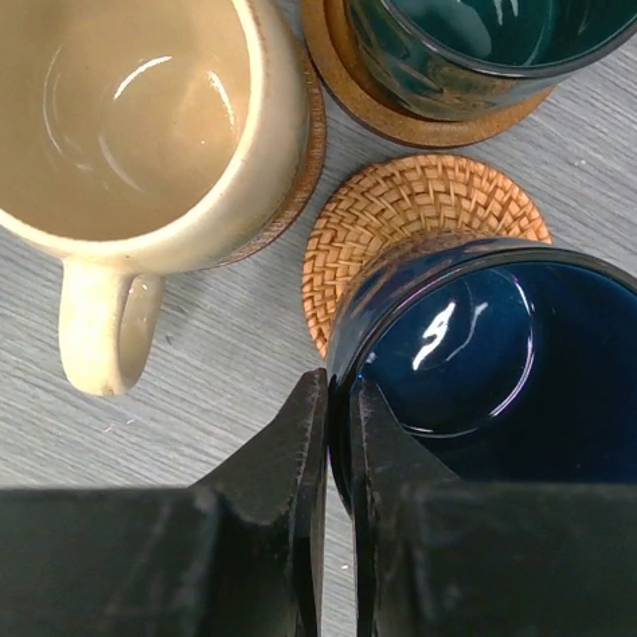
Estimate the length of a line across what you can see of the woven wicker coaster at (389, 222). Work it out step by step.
Actual span ≈ 9.4 cm
Edge pixels: (302, 283), (508, 178)
Span in pixels = √((508 − 302)² + (283 − 178)²) = 231 px
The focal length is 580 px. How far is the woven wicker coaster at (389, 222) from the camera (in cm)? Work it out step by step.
Distance = focal length × actual span / span in pixels = 580 × 9.4 / 231 = 23.6 cm
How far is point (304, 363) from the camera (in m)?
0.250
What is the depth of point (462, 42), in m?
0.227
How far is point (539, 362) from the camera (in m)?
0.194
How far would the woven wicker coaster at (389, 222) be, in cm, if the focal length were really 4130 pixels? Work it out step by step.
Distance = focal length × actual span / span in pixels = 4130 × 9.4 / 231 = 168.1 cm
